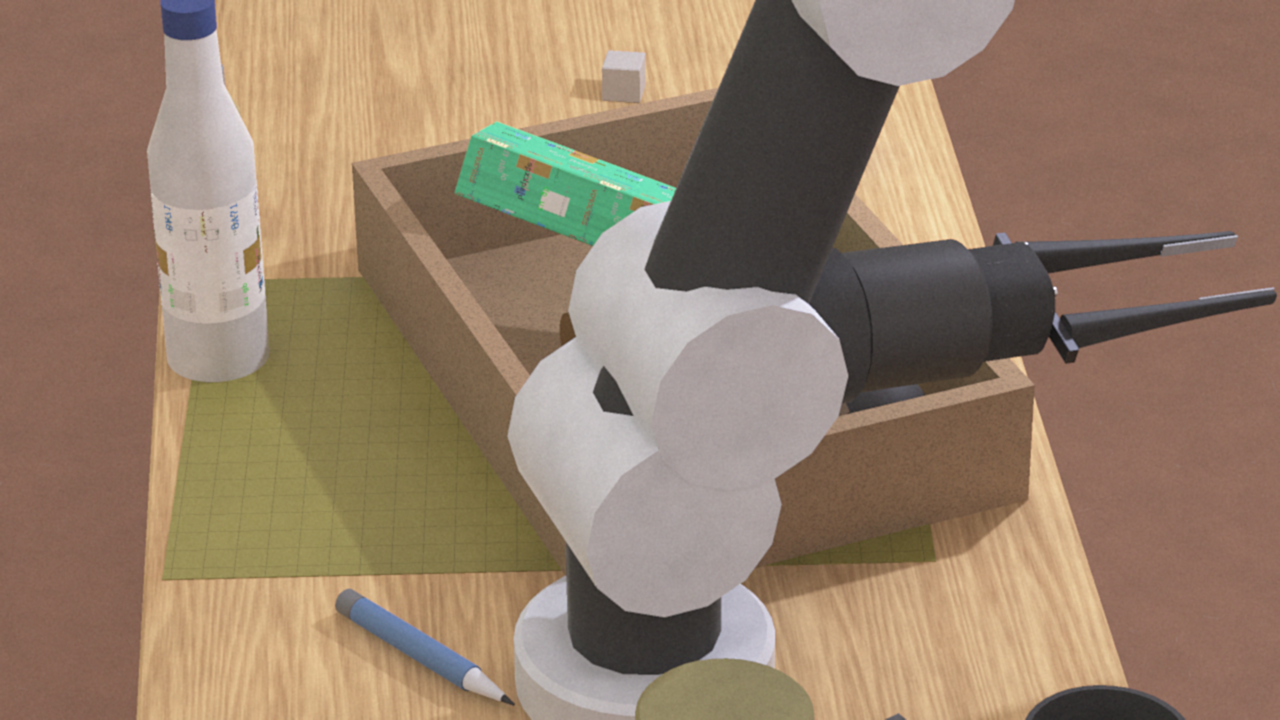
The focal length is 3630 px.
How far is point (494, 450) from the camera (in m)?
2.012
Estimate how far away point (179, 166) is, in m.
2.028
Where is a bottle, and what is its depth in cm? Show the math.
Location: (205, 209)
Edge pixels: (151, 194), (256, 185)
Size in pixels = √((256 - 151)² + (194 - 185)²) = 105 px
Real size ≈ 5.9 cm
Distance = focal length × real size / size in pixels = 3630 × 5.9 / 105 = 204.0 cm
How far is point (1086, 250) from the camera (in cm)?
184.8
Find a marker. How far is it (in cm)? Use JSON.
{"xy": [417, 645], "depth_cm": 186.5}
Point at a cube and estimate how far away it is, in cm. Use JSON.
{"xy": [623, 76], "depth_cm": 237.6}
